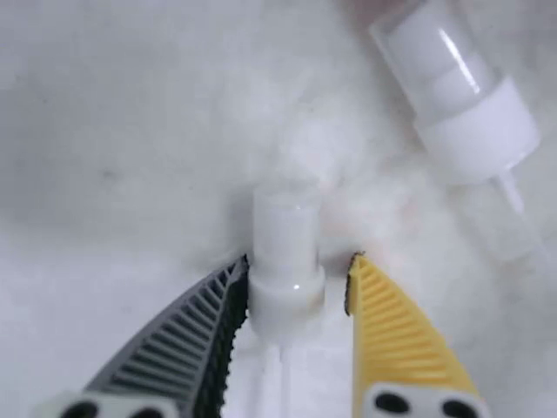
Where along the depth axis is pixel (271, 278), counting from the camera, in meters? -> ~0.115 m
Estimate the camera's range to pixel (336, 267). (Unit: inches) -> ~5.6 in
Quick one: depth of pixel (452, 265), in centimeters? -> ~14.1 cm
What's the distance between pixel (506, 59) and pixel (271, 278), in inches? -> ~3.7 in
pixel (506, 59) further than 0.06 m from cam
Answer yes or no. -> yes
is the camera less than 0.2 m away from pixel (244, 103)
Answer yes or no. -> yes
